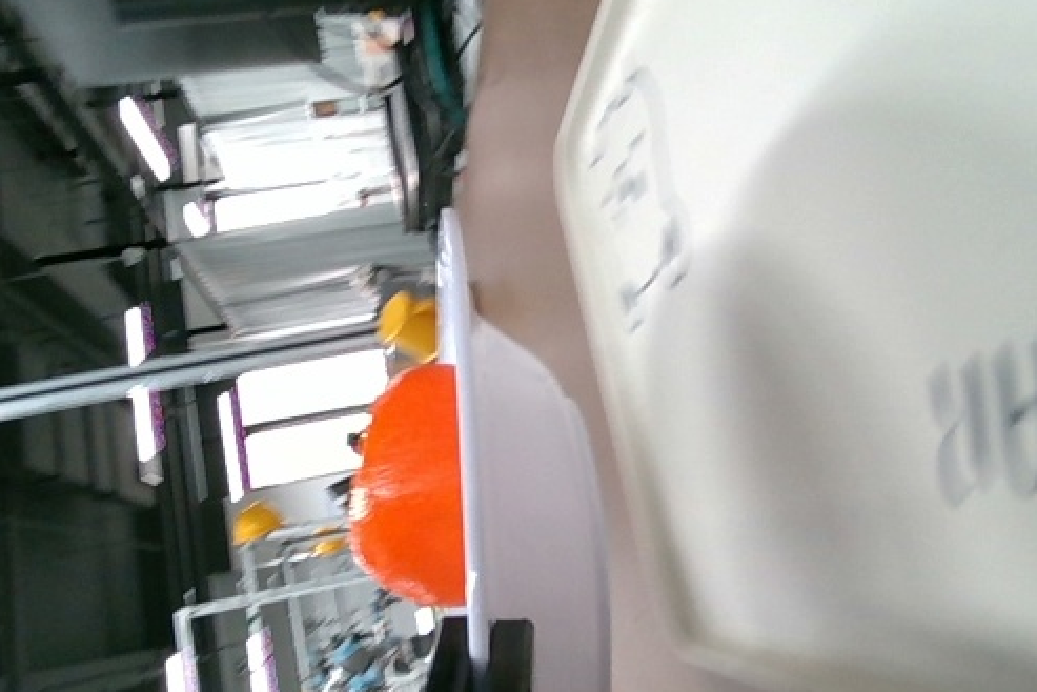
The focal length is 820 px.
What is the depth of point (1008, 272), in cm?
16.1
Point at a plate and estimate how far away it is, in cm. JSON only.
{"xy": [524, 486], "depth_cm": 17.4}
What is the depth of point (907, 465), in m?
0.20
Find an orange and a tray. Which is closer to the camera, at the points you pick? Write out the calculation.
Orange: at (409, 486), depth ≈ 20.2 cm
Tray: at (958, 171), depth ≈ 16.9 cm
Depths: 16.9 < 20.2
Closer: tray
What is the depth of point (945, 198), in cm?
17.4
